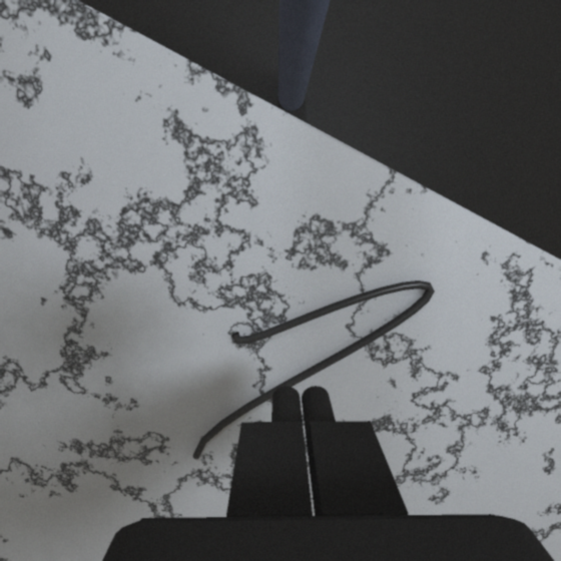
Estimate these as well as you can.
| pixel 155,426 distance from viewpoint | 0.250 m. |
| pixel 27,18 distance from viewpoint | 0.179 m. |
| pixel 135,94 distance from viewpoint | 0.189 m. |
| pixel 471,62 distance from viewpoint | 1.006 m. |
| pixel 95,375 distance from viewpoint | 0.238 m. |
